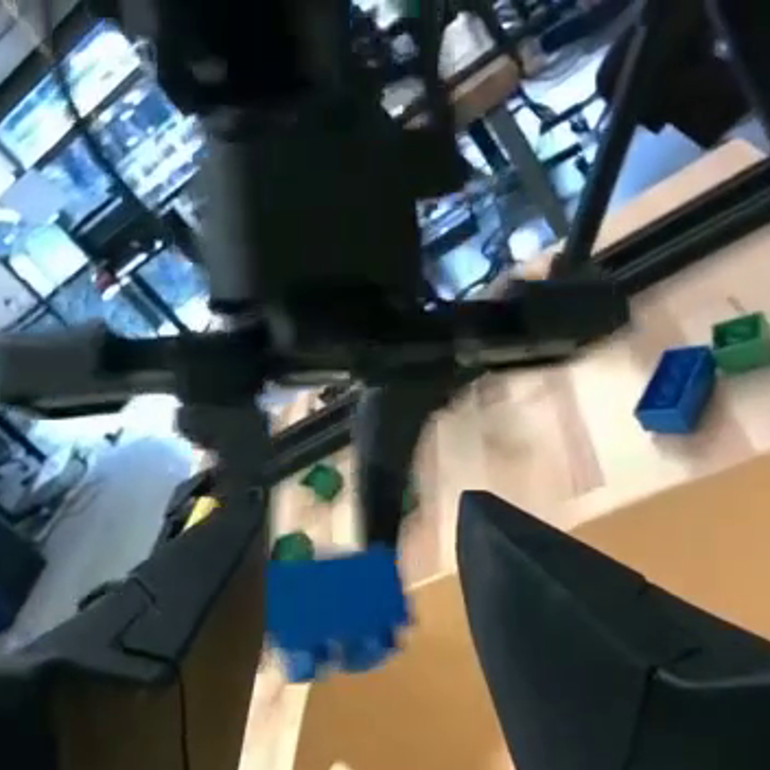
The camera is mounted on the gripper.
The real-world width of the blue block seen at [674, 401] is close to 4 cm.
